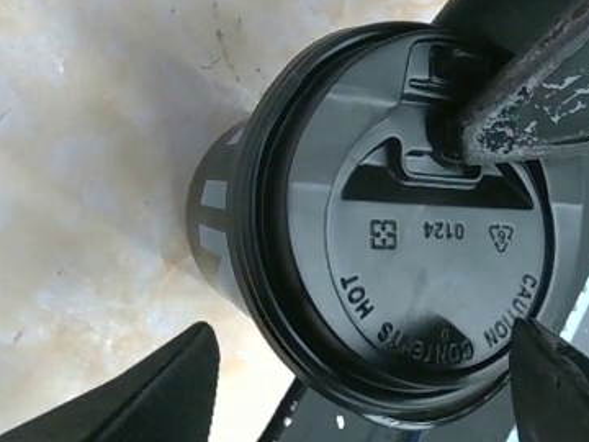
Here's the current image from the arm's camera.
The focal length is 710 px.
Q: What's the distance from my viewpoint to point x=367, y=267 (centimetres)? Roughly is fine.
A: Roughly 15 centimetres from the viewpoint.
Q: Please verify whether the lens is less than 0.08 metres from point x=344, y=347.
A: No.
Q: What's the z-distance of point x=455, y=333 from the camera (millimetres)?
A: Depth: 154 millimetres.
